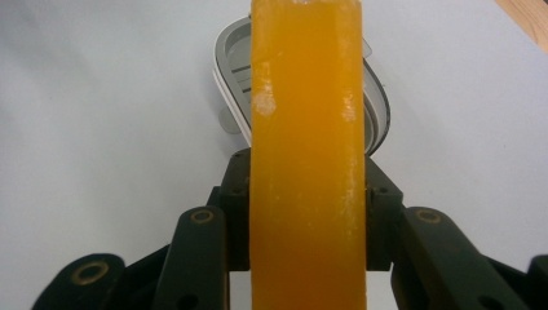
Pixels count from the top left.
<question>the camera and the soap dish at (234, 83) less than 8.9 cm apart?</question>
<answer>Nope</answer>
<question>From this vantage point, how far off is the orange soap bar at (308, 155)?</question>
<answer>Somewhere near 7.0 cm.</answer>
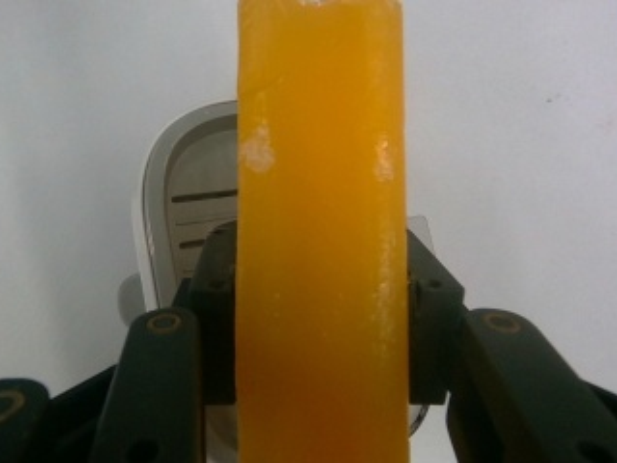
<question>the camera and the spot at pixel (378, 193) less than 10 cm apart?</question>
<answer>Yep</answer>
<question>From this vantage point, how far off is the spot at pixel (103, 363)?</question>
<answer>Somewhere near 17.3 cm.</answer>
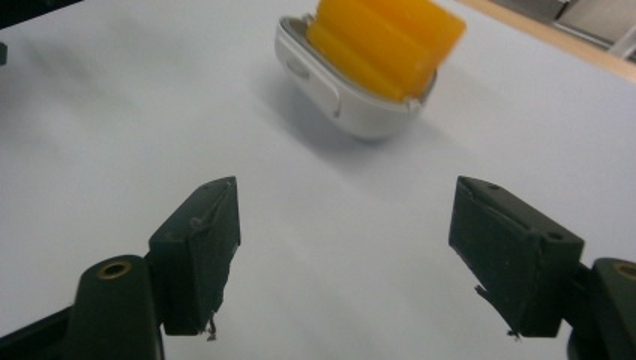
<question>the camera and the bowl at (341, 102) less than 9 cm apart?</question>
<answer>Nope</answer>
<question>From this vantage point, how far off is the spot at pixel (420, 47)?</question>
<answer>Somewhere near 20.6 cm.</answer>
